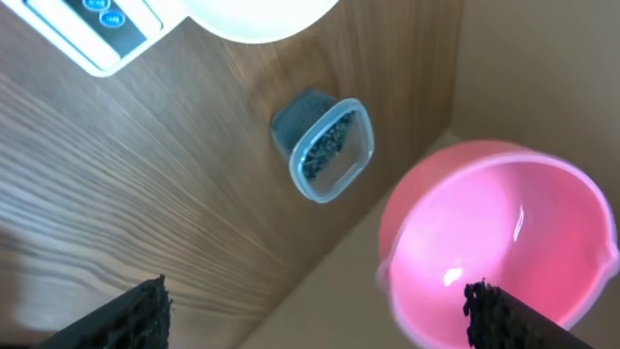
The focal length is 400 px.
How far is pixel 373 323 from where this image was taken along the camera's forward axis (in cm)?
84.3

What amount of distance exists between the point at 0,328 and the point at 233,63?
0.336 m

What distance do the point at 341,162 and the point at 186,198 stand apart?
0.739 feet

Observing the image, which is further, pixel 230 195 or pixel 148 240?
pixel 230 195

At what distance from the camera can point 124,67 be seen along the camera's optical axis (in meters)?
0.318

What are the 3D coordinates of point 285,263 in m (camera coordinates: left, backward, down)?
(0.046, -0.789, 0.173)

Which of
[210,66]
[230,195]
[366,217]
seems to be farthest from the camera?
[366,217]

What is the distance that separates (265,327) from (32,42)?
76.0cm

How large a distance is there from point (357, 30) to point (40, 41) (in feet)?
1.114

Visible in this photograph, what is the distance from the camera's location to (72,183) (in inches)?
13.82

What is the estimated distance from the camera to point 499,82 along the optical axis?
71.8 cm

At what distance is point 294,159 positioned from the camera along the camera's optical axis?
444 mm

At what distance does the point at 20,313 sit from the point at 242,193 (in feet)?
0.848

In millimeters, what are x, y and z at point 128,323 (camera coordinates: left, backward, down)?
(35, -79, 29)

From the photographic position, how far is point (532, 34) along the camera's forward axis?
58.2cm

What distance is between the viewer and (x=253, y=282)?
73.5 cm

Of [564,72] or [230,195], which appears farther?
[564,72]

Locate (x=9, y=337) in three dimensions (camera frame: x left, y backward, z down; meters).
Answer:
(0.296, -0.412, 0.160)

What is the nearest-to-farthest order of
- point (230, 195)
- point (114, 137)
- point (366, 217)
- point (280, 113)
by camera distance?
point (114, 137)
point (280, 113)
point (230, 195)
point (366, 217)

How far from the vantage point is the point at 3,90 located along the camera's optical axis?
0.271 meters

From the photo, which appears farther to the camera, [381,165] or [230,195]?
[381,165]

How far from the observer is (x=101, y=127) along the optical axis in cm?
33.6

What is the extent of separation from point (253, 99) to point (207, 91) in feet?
0.207
